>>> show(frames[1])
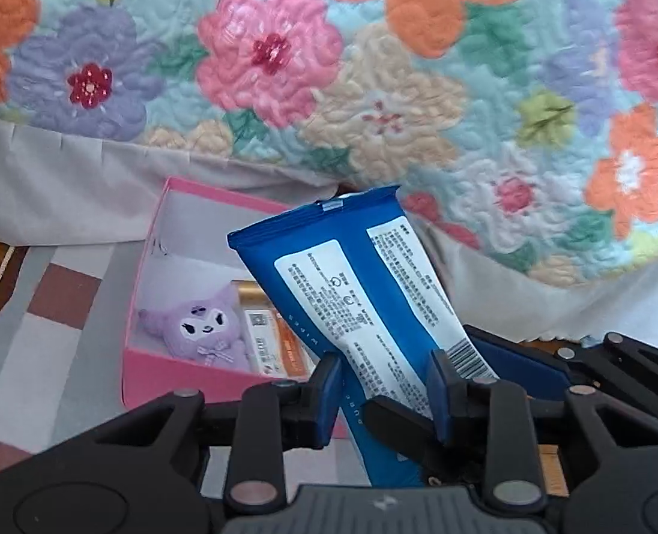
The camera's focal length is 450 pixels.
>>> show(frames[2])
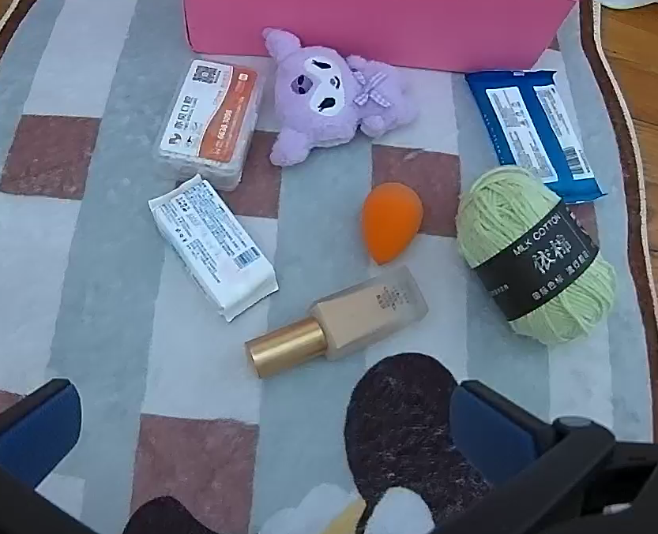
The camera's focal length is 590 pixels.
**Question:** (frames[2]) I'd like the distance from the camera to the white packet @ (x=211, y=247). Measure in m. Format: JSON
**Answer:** {"value_m": 0.358}

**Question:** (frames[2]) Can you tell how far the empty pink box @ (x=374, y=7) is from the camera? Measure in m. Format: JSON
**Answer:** {"value_m": 0.387}

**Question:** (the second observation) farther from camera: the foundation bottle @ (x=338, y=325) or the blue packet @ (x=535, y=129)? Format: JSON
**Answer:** {"value": "blue packet"}

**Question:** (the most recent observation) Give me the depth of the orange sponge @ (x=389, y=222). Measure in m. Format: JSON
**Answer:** {"value_m": 0.376}

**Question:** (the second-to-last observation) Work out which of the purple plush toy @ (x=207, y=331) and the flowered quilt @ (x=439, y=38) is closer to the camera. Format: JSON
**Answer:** {"value": "flowered quilt"}

